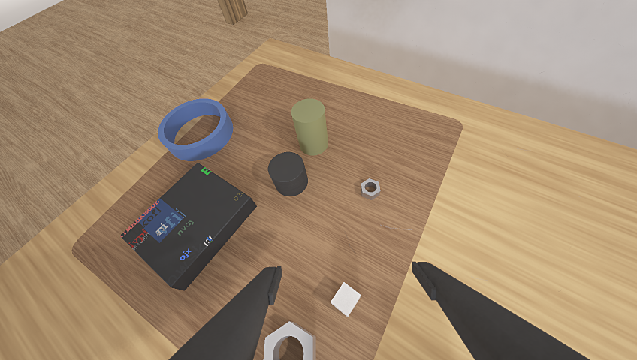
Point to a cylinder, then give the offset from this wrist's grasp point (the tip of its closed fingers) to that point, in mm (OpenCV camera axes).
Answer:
(288,174), offset (-44, -48, 143)

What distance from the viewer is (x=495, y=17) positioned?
1.391 ft

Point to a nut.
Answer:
[284,331]

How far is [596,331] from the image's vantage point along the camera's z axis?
0.199 m

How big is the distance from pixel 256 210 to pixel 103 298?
0.170m

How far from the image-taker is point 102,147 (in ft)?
5.431

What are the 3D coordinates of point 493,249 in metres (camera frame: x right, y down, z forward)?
(0.166, 0.066, 0.238)

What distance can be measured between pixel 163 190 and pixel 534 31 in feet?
1.993

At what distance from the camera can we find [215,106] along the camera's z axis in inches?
13.59

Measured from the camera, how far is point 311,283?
23.8 centimetres

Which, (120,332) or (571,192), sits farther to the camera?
(571,192)

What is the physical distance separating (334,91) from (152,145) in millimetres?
269

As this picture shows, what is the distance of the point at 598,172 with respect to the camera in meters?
0.266

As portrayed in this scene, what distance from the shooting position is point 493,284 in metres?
0.223

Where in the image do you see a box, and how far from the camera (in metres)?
(188,226), 0.255 metres

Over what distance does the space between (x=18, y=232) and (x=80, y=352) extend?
1838 millimetres

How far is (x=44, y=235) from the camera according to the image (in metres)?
0.295

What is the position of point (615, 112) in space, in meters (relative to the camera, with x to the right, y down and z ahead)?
(0.508, -0.115, 0.430)

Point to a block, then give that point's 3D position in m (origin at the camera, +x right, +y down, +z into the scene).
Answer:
[345,299], at (0.023, 0.098, 0.207)

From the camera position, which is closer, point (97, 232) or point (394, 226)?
point (394, 226)

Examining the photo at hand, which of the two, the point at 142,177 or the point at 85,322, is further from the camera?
the point at 142,177
